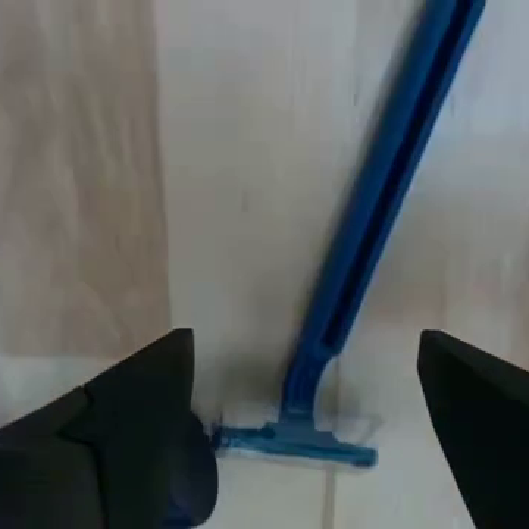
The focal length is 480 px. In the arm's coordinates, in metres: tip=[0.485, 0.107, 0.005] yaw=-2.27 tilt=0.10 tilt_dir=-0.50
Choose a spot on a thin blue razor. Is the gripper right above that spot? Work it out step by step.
Thin blue razor: pixel (381, 221)
Where the gripper would land: (304, 329)
Error right in the picture ≈ 0.017 m
Error up in the picture ≈ 0.028 m
Picture right, in the arm's axes = (cos(yaw), sin(yaw)) = (cos(-2.27), sin(-2.27)) = (-0.644, -0.765)
Picture up, in the arm's axes = (-sin(yaw), cos(yaw)) = (0.765, -0.644)
Move = error right × picture right + error up × picture up = 0.017 × (-0.644, -0.765) + 0.028 × (0.765, -0.644) = (0.010, -0.031) m
Goal = tip + move = (0.485, 0.107) + (0.010, -0.031) = (0.495, 0.076) m
Distance to move = √(0.010² + (-0.031)²) = 0.033 m
Lined up (within 0.02 m)? 0.033 ≥ 0.02, so no
